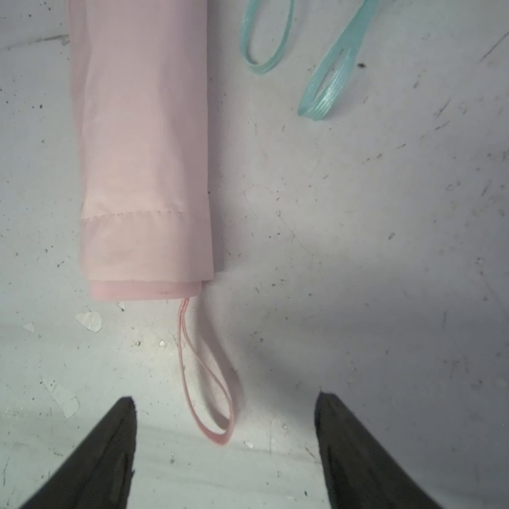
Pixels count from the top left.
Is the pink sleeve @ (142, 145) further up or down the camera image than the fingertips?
up
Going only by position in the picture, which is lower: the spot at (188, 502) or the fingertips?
the spot at (188, 502)
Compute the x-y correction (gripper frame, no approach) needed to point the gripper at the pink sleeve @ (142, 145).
left by 0.039 metres, up by 0.070 metres
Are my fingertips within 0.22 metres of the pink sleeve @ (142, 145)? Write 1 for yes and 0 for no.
1
